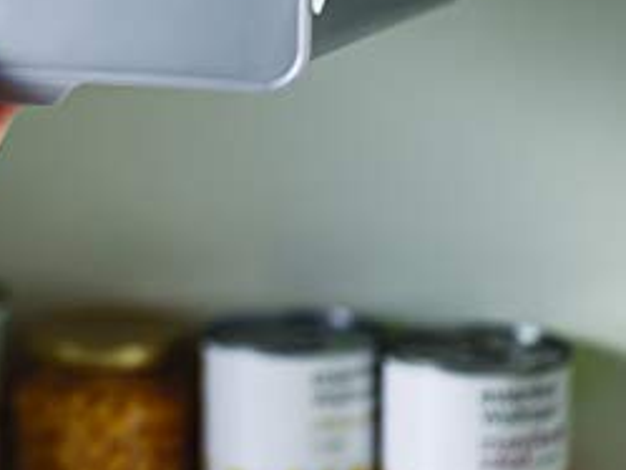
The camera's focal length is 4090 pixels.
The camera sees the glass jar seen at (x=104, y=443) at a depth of 165cm.
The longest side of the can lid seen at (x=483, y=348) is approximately 7cm.
